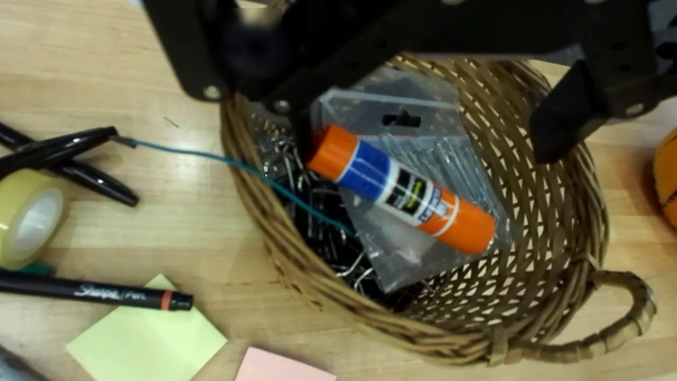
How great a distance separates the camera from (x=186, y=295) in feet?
0.824

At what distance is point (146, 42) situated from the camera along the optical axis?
0.327 metres

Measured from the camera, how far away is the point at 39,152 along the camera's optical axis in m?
0.244

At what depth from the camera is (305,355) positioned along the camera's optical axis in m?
0.278

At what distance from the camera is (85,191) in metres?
0.270

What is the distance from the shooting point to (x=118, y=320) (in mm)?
242

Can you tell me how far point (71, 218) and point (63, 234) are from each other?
0.45 inches

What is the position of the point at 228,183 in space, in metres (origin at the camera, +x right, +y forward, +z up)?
(-0.088, 0.302, 0.007)

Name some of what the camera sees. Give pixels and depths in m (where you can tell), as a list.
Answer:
- Sharpie pen (94, 291): 0.235 m
- wicker basket (296, 237)
- glue stick (401, 191)
- thin teal strand (211, 154)
- clear plastic bag (429, 121)
- tape roll (32, 217)

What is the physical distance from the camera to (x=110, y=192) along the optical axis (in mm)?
263

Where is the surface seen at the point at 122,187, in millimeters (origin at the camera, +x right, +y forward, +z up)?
(-150, 267, 4)

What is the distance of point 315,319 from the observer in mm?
286
